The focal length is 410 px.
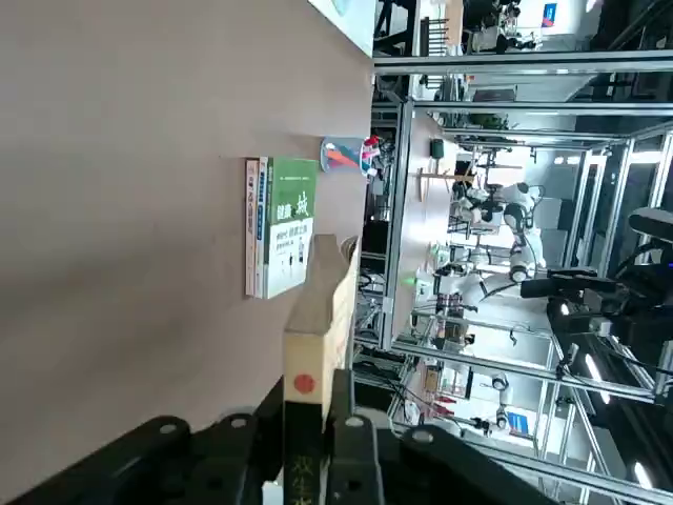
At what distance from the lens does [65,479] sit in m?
0.087

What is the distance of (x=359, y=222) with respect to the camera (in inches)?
50.09

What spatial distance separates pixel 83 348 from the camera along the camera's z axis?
16.50 inches

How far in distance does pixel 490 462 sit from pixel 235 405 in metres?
0.693

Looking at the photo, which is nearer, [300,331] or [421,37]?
[300,331]

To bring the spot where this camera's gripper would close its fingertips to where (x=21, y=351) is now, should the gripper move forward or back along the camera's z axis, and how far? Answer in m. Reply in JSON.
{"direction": "forward", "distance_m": 0.206}

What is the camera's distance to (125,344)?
1.548 feet

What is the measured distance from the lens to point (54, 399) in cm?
39.6

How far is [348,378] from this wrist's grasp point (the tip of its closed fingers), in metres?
0.025

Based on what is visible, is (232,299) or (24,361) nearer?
(24,361)

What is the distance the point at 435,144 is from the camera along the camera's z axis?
2.470 metres

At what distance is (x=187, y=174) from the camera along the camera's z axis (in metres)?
0.532

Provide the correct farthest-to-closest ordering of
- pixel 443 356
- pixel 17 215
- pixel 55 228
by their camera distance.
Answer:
1. pixel 443 356
2. pixel 55 228
3. pixel 17 215

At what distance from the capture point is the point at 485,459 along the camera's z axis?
9.5 centimetres

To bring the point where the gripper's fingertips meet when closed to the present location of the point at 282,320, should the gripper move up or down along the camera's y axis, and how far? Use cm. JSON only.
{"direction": "down", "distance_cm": 7.9}

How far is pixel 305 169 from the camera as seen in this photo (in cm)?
75.8

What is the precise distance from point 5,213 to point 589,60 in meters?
1.175

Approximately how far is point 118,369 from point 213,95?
0.375 metres

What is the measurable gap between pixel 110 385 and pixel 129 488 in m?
0.440

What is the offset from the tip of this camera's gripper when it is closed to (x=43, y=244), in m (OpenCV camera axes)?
(-0.260, -0.063, 0.212)

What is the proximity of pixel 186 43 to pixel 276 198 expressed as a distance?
25.6 centimetres

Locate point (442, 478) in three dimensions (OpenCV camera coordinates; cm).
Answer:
(2.3, 4.9, 9.0)

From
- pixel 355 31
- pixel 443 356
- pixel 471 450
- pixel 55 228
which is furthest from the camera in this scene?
pixel 443 356

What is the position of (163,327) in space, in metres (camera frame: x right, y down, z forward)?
(-0.226, 0.090, 0.526)

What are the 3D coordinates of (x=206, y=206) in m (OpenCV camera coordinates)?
(-0.187, -0.073, 0.577)

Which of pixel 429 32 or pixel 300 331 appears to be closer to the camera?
pixel 300 331

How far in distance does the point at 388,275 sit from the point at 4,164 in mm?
1764
